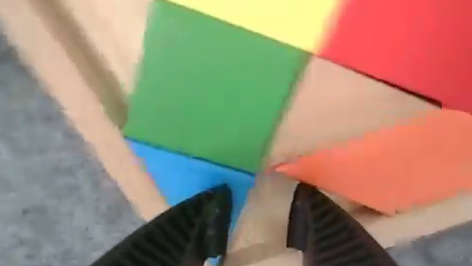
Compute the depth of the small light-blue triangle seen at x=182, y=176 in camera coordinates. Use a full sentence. In camera coordinates, the small light-blue triangle seen at x=182, y=176 has a depth of 12.3 centimeters.
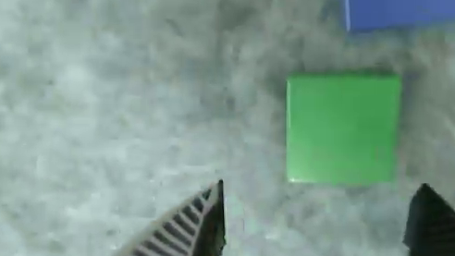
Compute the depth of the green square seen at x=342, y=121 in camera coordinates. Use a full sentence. In camera coordinates, the green square seen at x=342, y=121 has a depth of 11.8 centimeters.
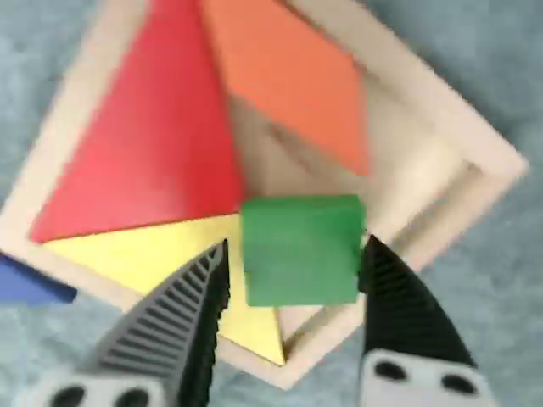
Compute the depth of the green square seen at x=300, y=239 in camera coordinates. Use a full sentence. In camera coordinates, the green square seen at x=300, y=239 has a depth of 11.9 centimeters.
